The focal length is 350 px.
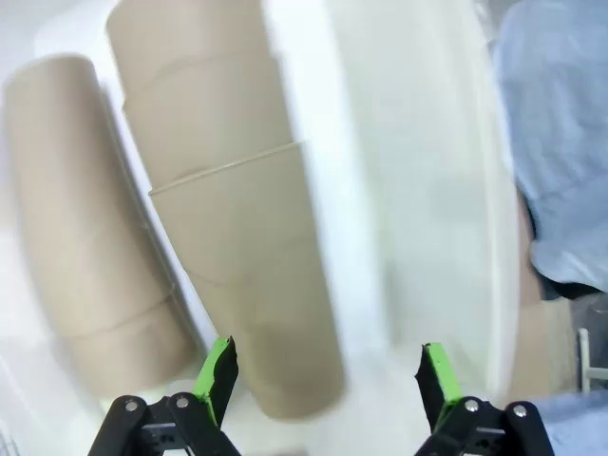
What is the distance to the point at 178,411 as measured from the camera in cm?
8.4

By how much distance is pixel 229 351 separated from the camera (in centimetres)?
12.5

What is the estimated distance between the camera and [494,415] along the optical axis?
3.12 inches

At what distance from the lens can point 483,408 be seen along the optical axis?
3.24 inches

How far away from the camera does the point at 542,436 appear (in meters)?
0.063

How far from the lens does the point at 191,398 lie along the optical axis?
3.55 inches

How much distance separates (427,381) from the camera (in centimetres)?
10.9
